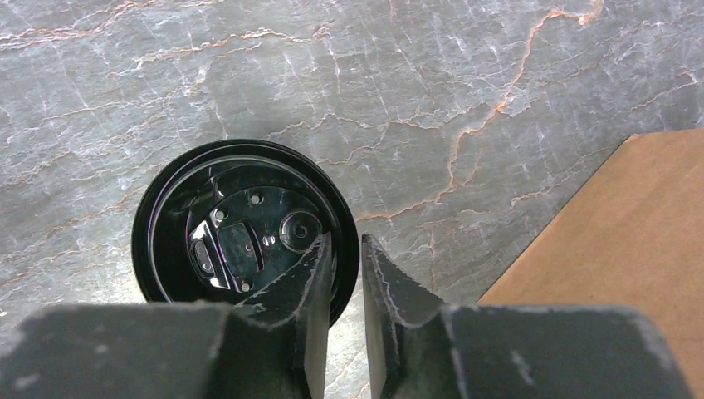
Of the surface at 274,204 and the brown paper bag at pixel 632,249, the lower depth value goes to the surface at 274,204.
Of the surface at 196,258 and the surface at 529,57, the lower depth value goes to the surface at 196,258.
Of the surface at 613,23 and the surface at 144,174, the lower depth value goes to the surface at 144,174.
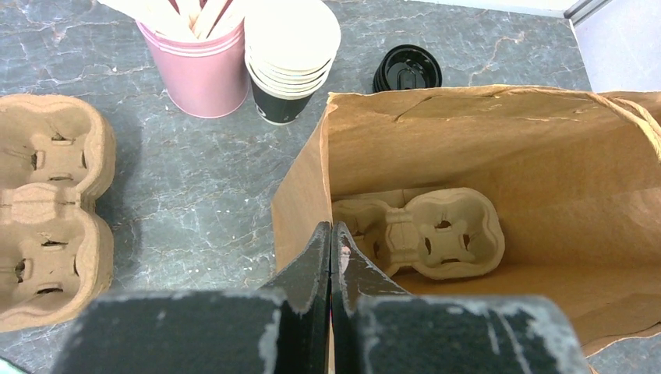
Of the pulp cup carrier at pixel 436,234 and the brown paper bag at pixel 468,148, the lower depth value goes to the brown paper bag.
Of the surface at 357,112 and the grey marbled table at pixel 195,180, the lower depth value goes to the surface at 357,112.
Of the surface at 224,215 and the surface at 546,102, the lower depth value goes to the surface at 546,102.
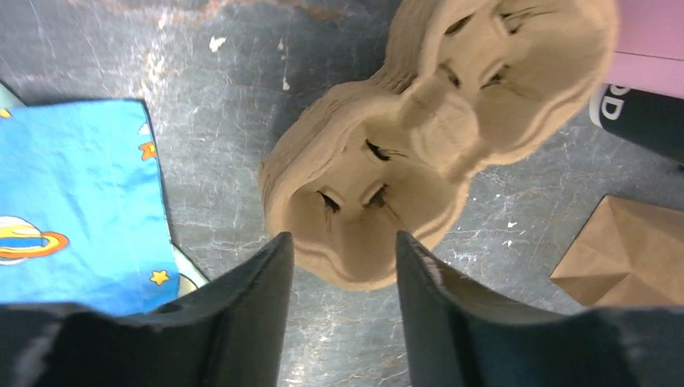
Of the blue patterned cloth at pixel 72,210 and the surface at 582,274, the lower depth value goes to the blue patterned cloth at pixel 72,210.
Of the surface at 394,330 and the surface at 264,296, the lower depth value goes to the surface at 264,296.
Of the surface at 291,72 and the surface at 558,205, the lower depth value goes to the surface at 291,72.
